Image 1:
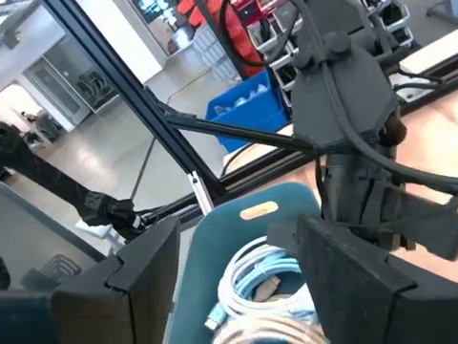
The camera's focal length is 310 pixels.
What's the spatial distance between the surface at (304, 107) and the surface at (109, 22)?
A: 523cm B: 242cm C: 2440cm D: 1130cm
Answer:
A: 523cm
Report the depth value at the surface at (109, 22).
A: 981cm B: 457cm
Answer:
B: 457cm
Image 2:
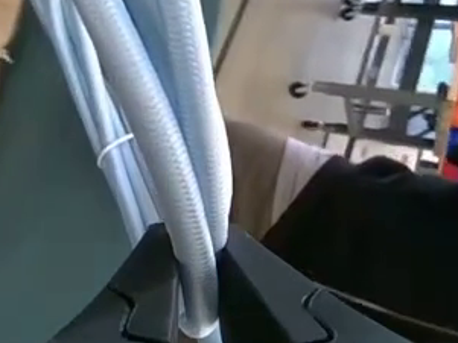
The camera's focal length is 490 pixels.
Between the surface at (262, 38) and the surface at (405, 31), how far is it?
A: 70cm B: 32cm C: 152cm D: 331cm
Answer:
C: 152cm
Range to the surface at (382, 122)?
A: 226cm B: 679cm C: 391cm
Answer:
C: 391cm
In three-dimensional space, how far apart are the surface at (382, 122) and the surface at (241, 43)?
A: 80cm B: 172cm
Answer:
B: 172cm
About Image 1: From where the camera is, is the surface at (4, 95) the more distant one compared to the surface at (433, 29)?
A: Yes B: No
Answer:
A: Yes
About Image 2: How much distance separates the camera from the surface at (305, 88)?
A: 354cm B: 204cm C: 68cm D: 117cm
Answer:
A: 354cm
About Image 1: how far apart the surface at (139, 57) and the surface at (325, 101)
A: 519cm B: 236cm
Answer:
A: 519cm
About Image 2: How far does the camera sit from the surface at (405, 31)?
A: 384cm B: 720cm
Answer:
A: 384cm
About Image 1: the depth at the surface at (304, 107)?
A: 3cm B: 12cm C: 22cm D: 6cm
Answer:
C: 22cm
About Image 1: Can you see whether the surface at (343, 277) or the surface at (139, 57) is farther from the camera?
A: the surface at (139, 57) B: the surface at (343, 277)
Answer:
A: the surface at (139, 57)
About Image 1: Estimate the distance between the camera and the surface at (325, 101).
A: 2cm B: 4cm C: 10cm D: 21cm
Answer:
D: 21cm
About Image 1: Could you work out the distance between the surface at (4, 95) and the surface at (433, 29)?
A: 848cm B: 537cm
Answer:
B: 537cm
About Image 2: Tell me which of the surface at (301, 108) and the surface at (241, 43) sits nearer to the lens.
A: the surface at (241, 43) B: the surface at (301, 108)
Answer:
A: the surface at (241, 43)
